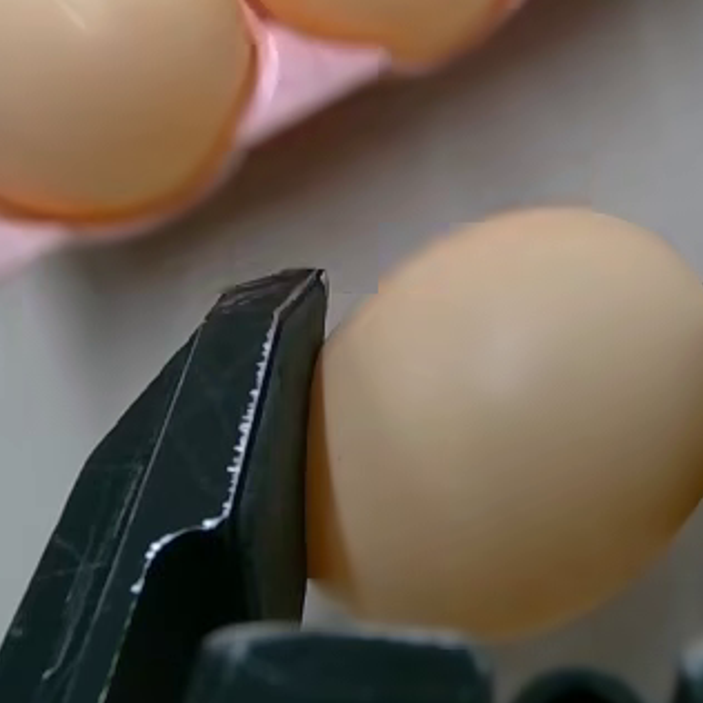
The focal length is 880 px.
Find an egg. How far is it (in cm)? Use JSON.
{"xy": [517, 441], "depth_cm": 7.5}
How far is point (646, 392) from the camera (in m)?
0.078
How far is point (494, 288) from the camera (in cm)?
8.0
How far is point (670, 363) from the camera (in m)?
0.079
